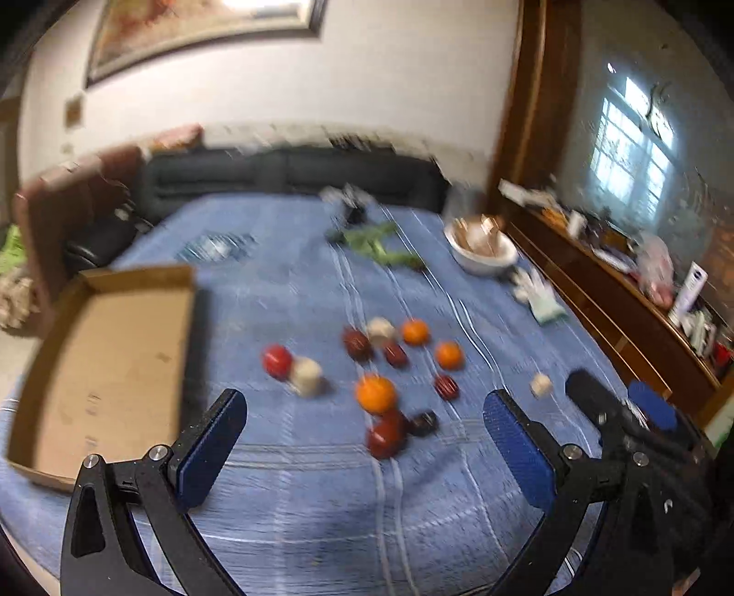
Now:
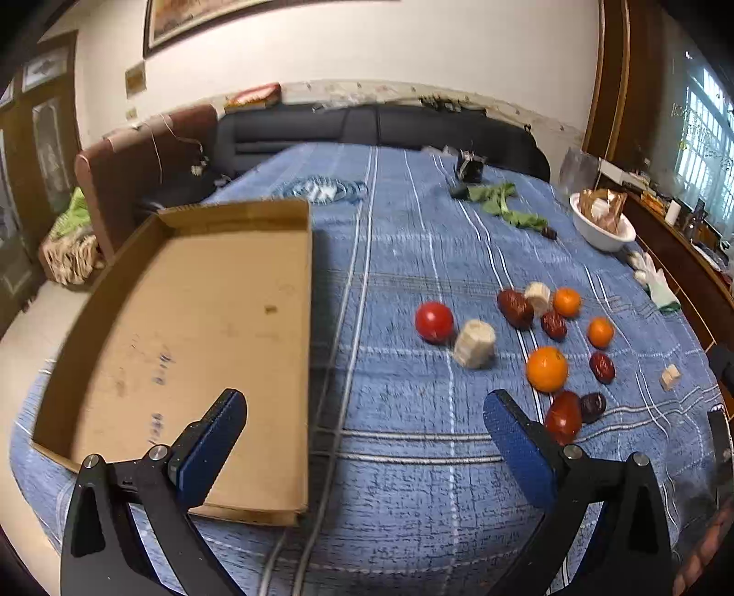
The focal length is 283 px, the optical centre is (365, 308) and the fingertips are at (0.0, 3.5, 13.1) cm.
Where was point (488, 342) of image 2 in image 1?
[312, 377]
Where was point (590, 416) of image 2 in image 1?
[421, 430]
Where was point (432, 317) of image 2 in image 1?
[275, 359]
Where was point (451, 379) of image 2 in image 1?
[290, 406]
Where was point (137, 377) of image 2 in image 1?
[75, 410]
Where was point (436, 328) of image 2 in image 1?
[279, 368]
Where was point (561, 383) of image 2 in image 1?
[389, 404]
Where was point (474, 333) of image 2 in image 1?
[301, 369]
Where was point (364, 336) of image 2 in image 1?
[229, 374]
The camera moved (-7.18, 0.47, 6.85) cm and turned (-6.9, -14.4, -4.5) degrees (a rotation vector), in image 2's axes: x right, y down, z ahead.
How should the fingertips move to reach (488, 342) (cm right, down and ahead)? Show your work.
Match in image 1: (312, 377)
Lens distortion: too large to triangulate
Depth by eye ≈ 18.0 cm
Right of the camera ≈ 8.4 cm
Down from the camera ≈ 2.3 cm
From the fingertips = (right, down, depth) - fingertips = (8.4, 2.3, 18.0) - (0.0, 3.5, 13.1) = (8.4, -1.2, 4.9) cm
If I closed now, would that point be between the fingertips? no
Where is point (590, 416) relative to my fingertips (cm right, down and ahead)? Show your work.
Match in image 1: (421, 430)
Lens distortion: too large to triangulate
Depth by eye ≈ 14.9 cm
Right of the camera ≈ 16.8 cm
Down from the camera ≈ 8.1 cm
From the fingertips = (right, down, depth) - fingertips = (16.8, 8.1, 14.9) - (0.0, 3.5, 13.1) = (16.8, 4.6, 1.8) cm
If I closed now, would that point be between the fingertips? no
